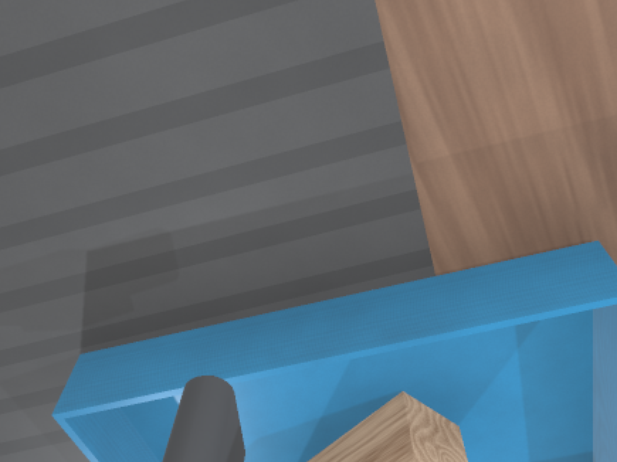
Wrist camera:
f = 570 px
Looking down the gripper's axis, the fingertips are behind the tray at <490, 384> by twelve centimetres.
